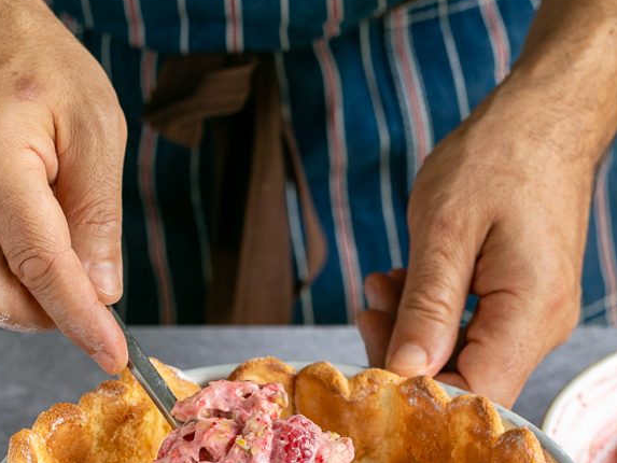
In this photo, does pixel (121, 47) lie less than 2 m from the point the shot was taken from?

yes

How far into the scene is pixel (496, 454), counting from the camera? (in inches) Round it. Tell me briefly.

Along the camera's viewing axis, pixel (496, 454) is 27 in out.

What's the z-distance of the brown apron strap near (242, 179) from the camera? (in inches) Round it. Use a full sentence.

The camera sees the brown apron strap near (242, 179) at a depth of 39 in.

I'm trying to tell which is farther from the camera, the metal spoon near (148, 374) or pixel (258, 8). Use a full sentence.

Depth comparison of the metal spoon near (148, 374) and pixel (258, 8): the farther is pixel (258, 8).

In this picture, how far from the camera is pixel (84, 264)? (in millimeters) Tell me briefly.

The camera is separated from pixel (84, 264) by 702 mm.

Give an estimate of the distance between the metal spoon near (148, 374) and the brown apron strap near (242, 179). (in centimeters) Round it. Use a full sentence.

The brown apron strap near (242, 179) lies at a distance from the metal spoon near (148, 374) of about 29 cm.

